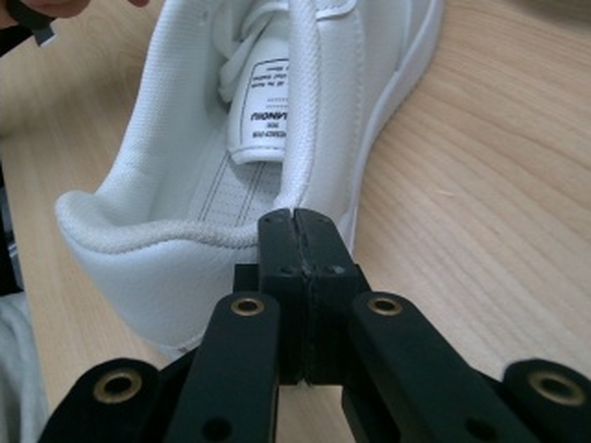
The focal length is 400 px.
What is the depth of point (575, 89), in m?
0.183
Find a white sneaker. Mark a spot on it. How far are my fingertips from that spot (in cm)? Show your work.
Where the fingertips would meet: pixel (291, 244), depth: about 11.2 cm
White sneaker: pixel (224, 161), depth: about 20.7 cm
Forward = object depth - fingertip depth = 20.7 - 11.2 = 9.5 cm
Right of the fingertips: about -2.7 cm
Down from the fingertips: about -3.7 cm
Total distance = sqrt(forward^2 + right^2 + down^2) = sqrt(9.5^2 + (-2.7)^2 + (-3.7)^2) = 10.5 cm
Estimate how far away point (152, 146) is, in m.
0.179
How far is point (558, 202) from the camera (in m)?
0.160
